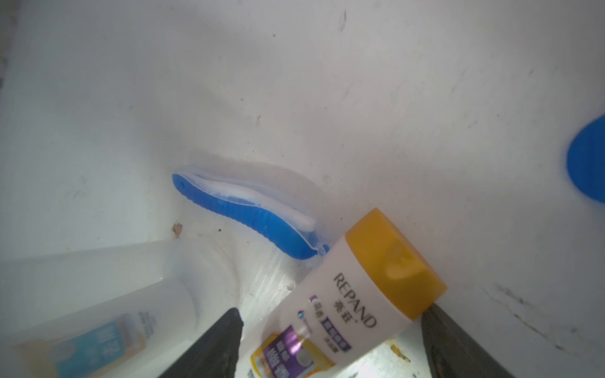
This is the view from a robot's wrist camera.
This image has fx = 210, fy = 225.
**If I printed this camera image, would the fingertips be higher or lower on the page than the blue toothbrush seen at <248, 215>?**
Lower

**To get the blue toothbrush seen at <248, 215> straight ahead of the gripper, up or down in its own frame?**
Up

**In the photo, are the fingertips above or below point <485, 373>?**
Above

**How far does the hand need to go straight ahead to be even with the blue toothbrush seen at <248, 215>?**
34 millimeters

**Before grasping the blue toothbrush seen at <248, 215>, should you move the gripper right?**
No

